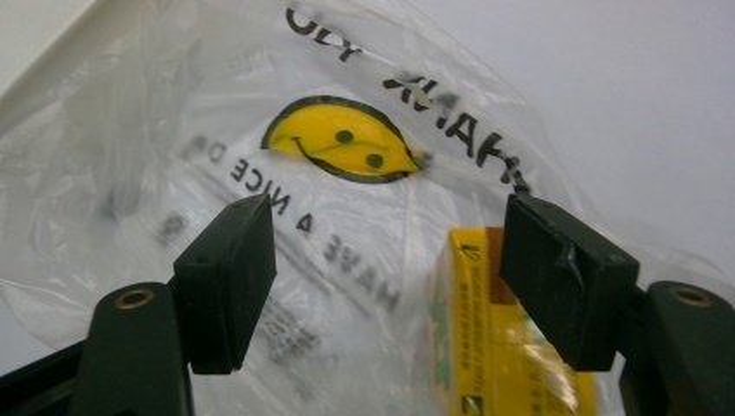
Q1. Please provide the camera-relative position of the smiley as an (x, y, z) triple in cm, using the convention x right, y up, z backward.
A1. -1.6, 3.7, -25.0

